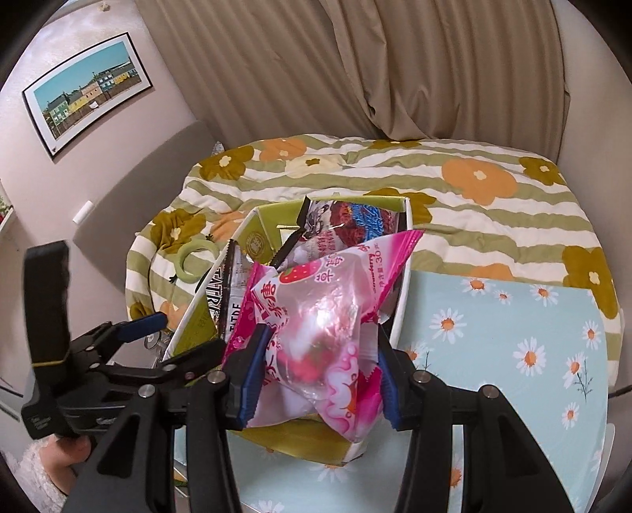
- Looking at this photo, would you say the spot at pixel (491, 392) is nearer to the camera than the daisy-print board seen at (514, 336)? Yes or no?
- Yes.
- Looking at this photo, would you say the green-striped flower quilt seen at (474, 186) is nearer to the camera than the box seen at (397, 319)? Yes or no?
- No.
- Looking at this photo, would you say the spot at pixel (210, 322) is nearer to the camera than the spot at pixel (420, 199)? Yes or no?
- Yes.
